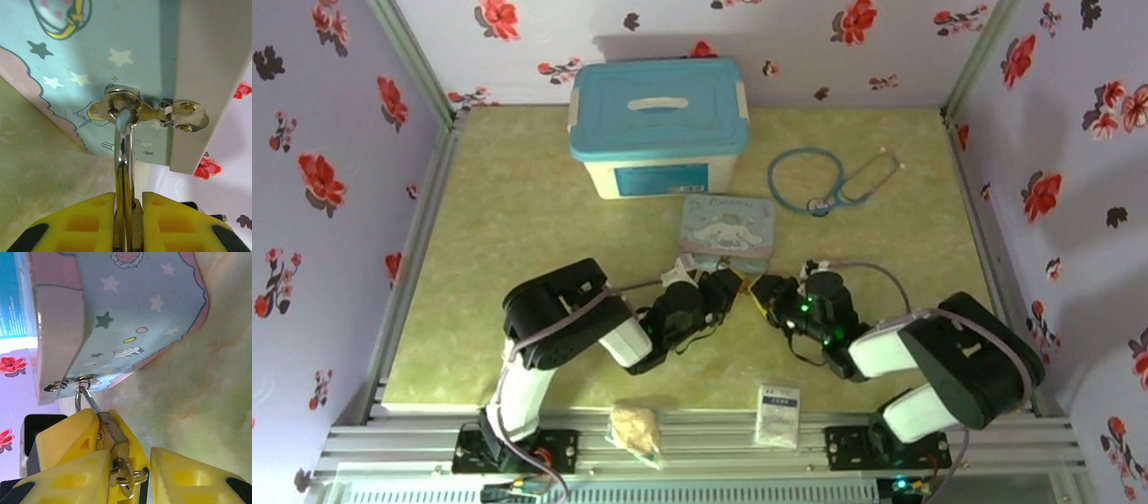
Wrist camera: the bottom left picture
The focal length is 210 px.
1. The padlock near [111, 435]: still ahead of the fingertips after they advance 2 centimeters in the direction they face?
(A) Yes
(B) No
B
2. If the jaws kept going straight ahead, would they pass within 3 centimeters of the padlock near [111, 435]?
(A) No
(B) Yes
B
